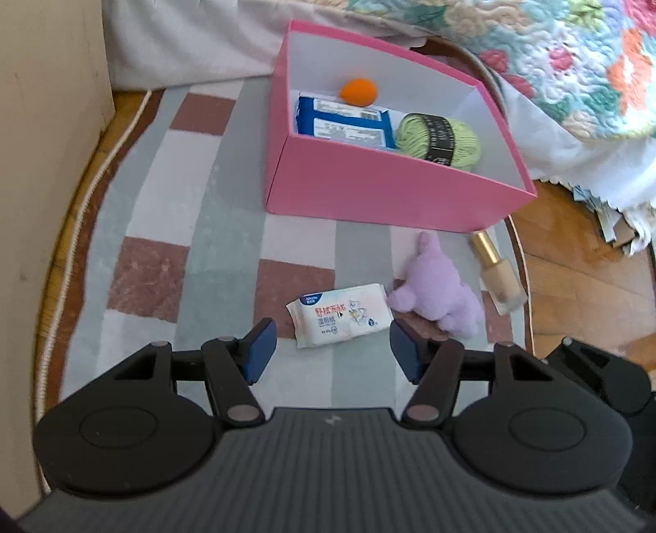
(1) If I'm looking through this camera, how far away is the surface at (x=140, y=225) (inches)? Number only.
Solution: 9.2
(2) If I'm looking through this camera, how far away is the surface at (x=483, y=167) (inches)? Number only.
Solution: 14.2
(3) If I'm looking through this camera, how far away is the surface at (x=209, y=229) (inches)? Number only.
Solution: 10.1
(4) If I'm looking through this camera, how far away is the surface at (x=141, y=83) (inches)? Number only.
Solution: 10.9
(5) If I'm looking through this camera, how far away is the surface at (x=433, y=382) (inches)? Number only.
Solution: 2.9
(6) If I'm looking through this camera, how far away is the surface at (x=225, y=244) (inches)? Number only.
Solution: 10.1
